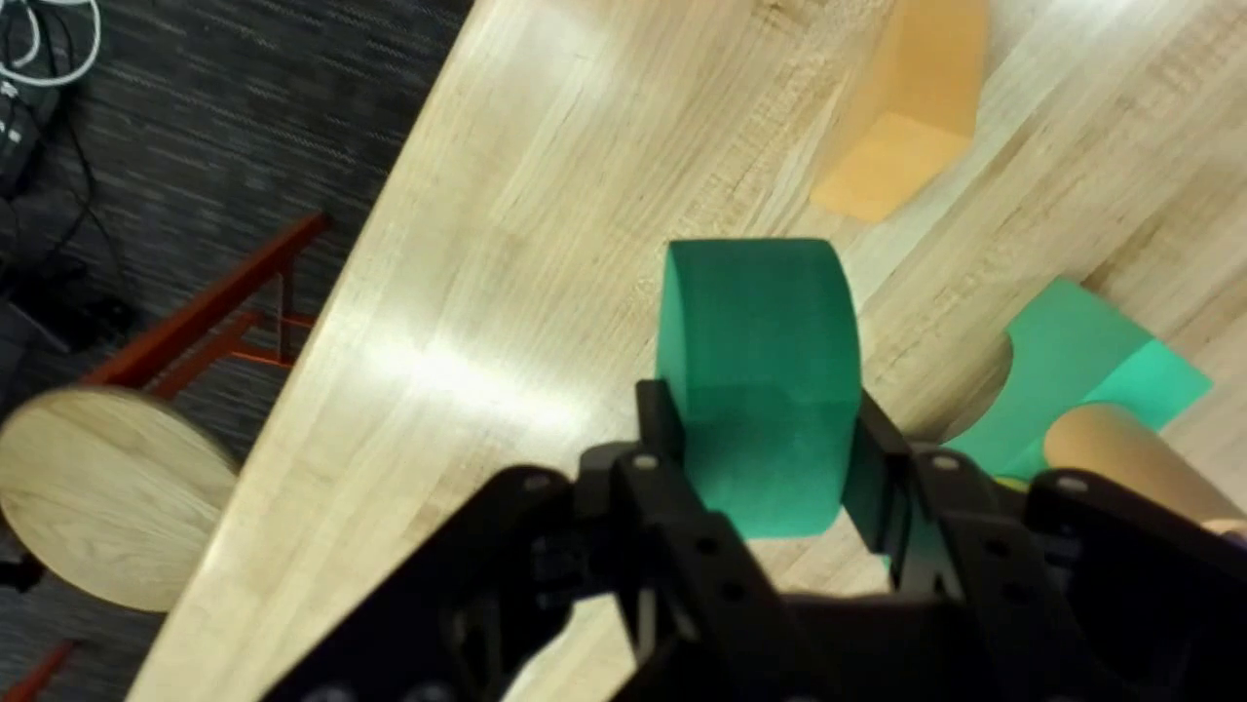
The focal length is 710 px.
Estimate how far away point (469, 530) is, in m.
0.105
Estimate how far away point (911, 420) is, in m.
0.406
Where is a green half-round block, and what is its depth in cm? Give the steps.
Pixel: (765, 381)
Edges: (758, 239), (758, 538)
Size in pixels = 538 - 239 = 299 px
Physical size ≈ 6.6 cm
Depth = focal length × physical size / size in pixels = 710 × 6.6 / 299 = 15.7 cm
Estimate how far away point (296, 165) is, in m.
1.346
